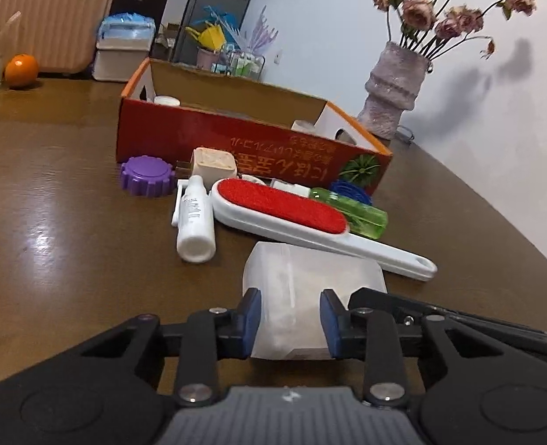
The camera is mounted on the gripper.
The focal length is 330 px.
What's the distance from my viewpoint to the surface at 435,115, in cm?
around 84.3 cm
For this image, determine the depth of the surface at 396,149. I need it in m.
around 0.743 m
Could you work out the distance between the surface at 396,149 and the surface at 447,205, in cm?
around 25.2 cm
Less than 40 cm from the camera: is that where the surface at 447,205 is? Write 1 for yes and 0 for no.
0
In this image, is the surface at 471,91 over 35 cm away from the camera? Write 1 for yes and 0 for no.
1
